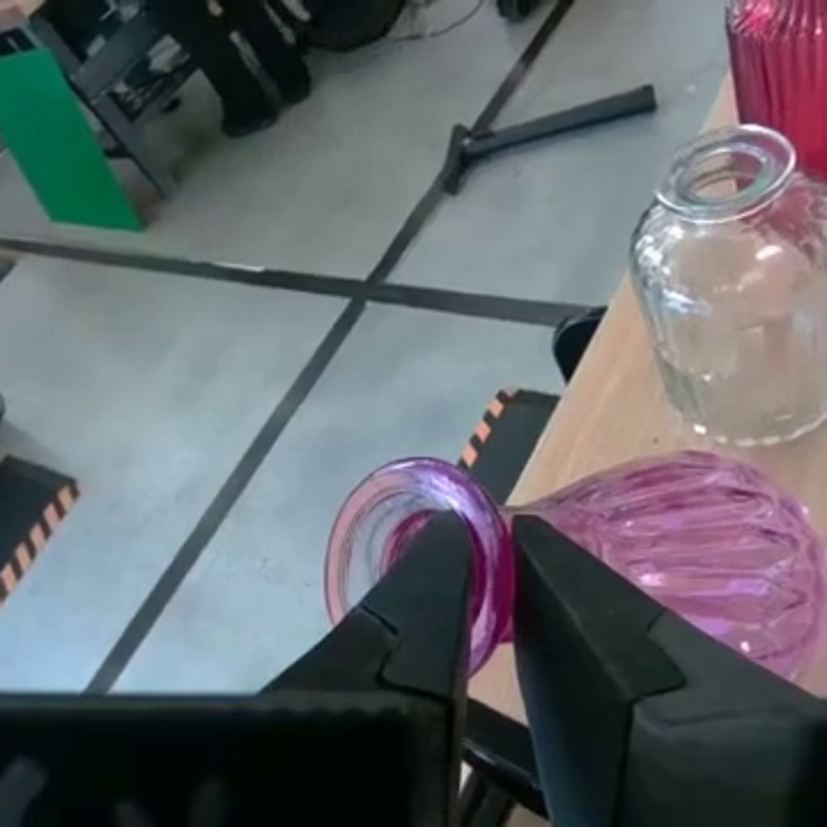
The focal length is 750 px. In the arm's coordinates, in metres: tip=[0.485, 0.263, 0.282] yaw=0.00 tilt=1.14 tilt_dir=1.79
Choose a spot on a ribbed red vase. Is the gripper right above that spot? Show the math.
Ribbed red vase: at (821, 49)
Going straight down, the gripper lands at: (684, 792)
Offset right in the picture ≈ 0.105 m
Offset up in the picture ≈ 0.189 m
Picture right, in the arm's axes = (cos(yaw), sin(yaw)) = (cos(0.00), sin(0.00)) = (1.000, 0.000)
Picture up, in the arm's axes = (-sin(yaw), cos(yaw)) = (0.000, 1.000)
Move = offset right * picture right + offset up * picture up = 0.105 * (1.000, 0.000) + 0.189 * (0.000, 1.000) = (0.105, 0.189) m
New position = tip + move = (0.485, 0.263) + (0.105, 0.189) = (0.590, 0.452) m
Length of the move = sqrt(0.105^2 + 0.189^2) = 0.216 m
Lined up (within 0.02 m)? 0.216 >= 0.02, so no
